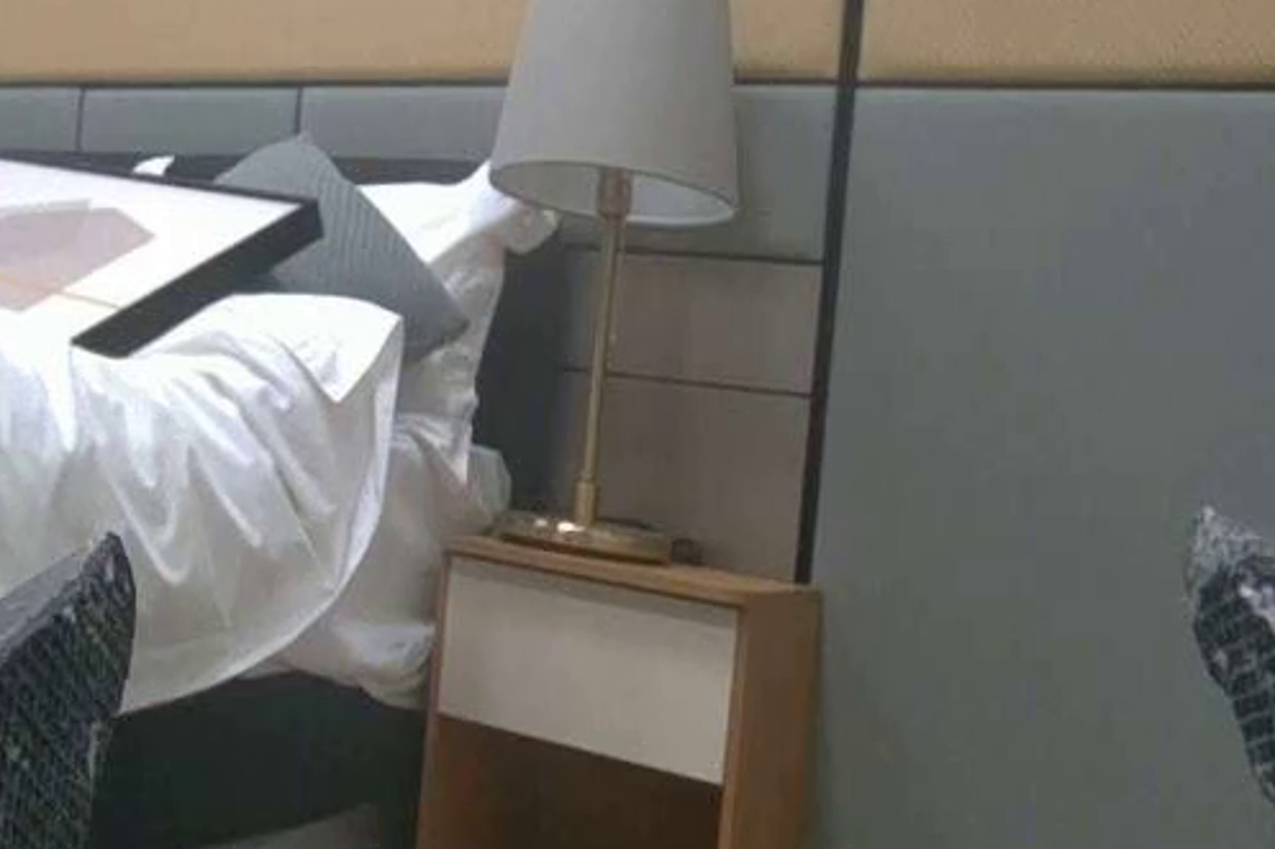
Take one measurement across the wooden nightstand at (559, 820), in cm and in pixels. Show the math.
True size: about 46.6 cm
Edges: (423, 807), (801, 844)
Size in the image = sqrt((801 - 423)^2 + (844 - 807)^2) = 380 px
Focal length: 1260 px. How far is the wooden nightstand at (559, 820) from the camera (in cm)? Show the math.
Depth = focal length * true size / size in the image = 1260 * 46.6 / 380 = 154.5 cm
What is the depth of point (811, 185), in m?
1.638
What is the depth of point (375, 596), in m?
1.400
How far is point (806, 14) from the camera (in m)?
1.648
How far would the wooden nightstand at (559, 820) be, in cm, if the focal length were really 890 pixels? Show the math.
Depth = focal length * true size / size in the image = 890 * 46.6 / 380 = 109.1 cm
